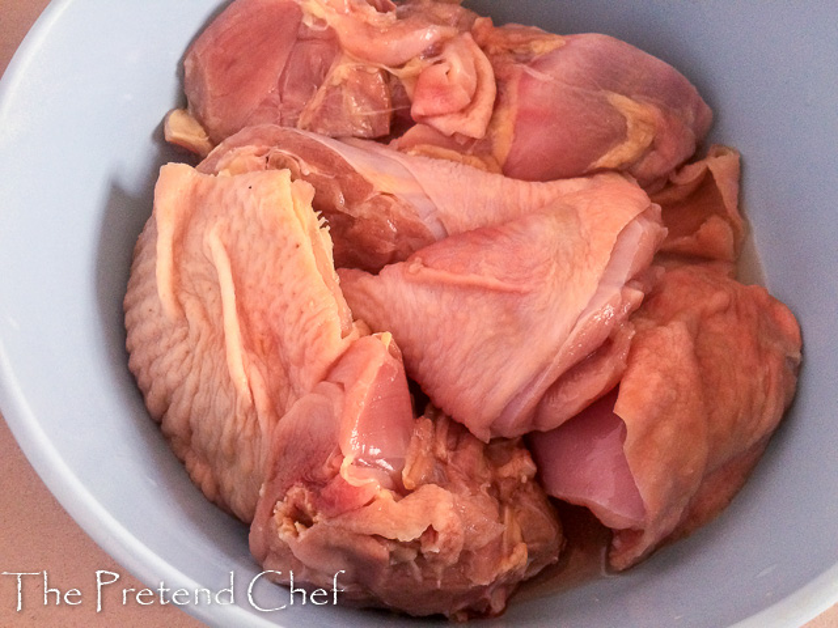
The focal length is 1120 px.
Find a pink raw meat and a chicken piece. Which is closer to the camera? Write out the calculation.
Pink raw meat: pixel (402, 191), depth ≈ 29.3 cm
Chicken piece: pixel (317, 408), depth ≈ 25.9 cm
Compare the depths: 25.9 < 29.3
Closer: chicken piece
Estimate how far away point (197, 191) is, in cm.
28.3
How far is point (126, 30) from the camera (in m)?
0.291
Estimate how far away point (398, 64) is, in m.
0.315
